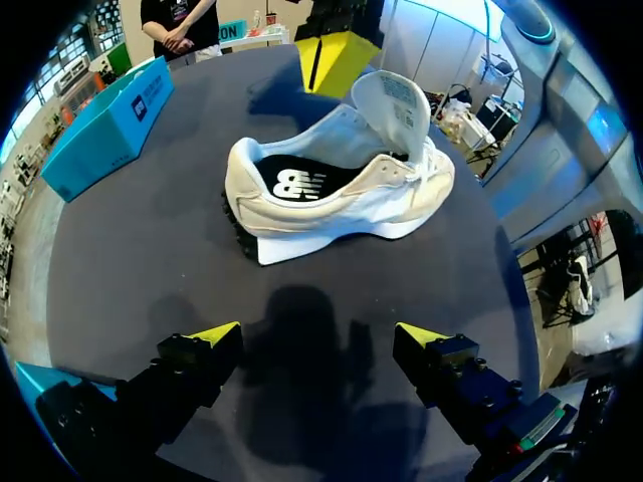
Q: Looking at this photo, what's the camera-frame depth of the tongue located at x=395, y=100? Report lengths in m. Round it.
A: 0.13 m
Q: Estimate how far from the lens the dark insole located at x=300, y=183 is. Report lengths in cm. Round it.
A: 19 cm
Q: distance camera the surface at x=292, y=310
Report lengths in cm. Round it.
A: 21 cm
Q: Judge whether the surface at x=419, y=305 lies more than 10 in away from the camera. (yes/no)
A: No
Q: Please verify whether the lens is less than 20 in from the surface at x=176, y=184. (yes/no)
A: Yes
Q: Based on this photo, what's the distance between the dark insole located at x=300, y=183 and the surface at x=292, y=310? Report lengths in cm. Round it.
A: 12 cm
